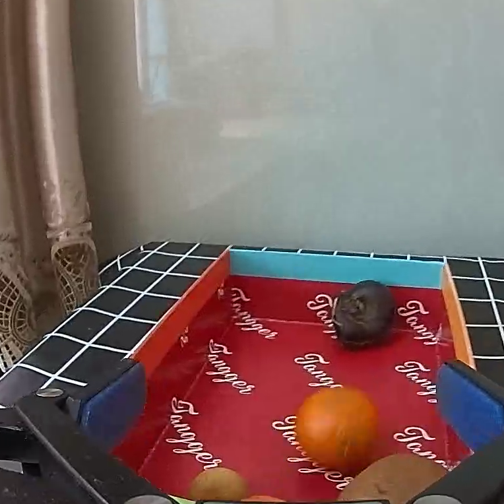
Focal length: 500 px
Input: Imagine walking toward the camera from a point far beyond both objects along its line of sight. Which would you reach first, the dark fruit at (x=365, y=311) or the tangerine at (x=335, y=430)?
Output: the dark fruit
Input: Suppose a depth-based mist overlay is applied to the picture. Which of the tangerine at (x=335, y=430) or the dark fruit at (x=365, y=311) would be hidden more by the mist?
Output: the dark fruit
